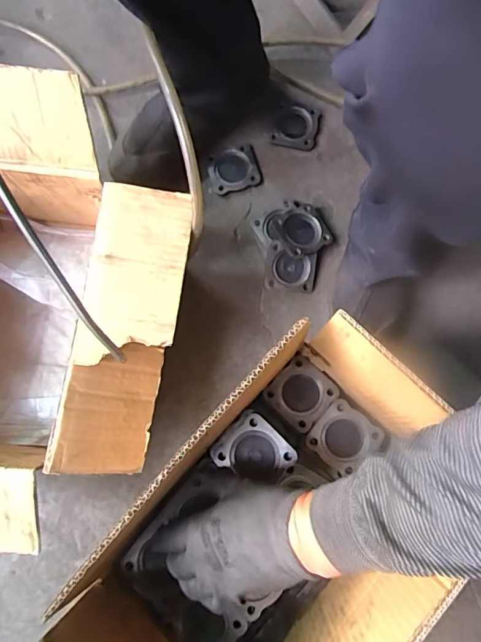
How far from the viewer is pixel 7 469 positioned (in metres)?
0.454

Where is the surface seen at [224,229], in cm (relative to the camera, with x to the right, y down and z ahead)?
(-2.3, -13.2, 66.0)

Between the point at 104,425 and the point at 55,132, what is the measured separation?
310mm

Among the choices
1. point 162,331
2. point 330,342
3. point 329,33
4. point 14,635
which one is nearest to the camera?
point 330,342

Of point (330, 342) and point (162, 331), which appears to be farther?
point (162, 331)

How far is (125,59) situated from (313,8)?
0.285 meters

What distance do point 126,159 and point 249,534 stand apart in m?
0.485

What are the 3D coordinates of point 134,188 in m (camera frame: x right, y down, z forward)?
(-0.115, -0.144, 0.495)

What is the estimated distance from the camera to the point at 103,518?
60.0 cm

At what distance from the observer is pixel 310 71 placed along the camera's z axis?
68.5 cm

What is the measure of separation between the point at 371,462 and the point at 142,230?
331mm

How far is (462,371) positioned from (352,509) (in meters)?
0.403

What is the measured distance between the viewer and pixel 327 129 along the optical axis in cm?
67.0

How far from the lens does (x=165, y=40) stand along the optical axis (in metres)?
0.454

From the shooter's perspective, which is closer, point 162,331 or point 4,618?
point 162,331

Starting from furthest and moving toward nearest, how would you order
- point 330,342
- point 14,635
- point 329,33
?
point 329,33 > point 14,635 > point 330,342

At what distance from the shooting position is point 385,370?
15.31 inches

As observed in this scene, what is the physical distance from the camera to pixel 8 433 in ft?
1.954

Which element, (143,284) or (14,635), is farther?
(14,635)

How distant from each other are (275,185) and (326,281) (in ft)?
0.525

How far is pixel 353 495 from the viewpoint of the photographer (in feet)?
1.024

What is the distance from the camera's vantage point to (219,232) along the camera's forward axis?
65.9 centimetres

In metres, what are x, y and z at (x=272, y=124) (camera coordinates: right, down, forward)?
(0.047, -0.289, 0.670)
